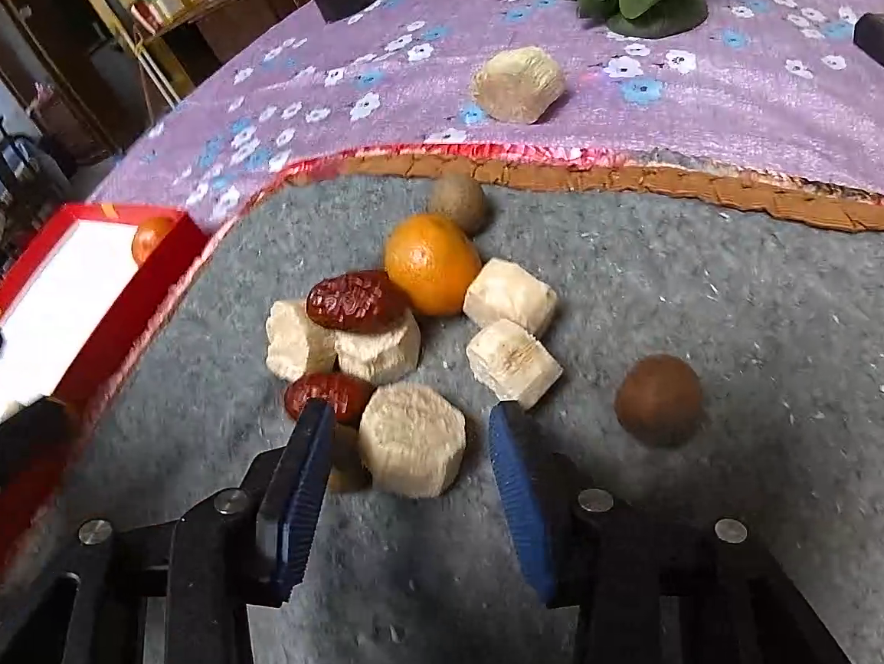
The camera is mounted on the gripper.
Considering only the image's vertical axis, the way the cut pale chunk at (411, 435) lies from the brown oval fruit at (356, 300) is down.
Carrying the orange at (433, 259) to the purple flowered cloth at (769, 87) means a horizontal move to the right in the frame.
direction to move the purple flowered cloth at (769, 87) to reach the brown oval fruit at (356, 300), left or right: left
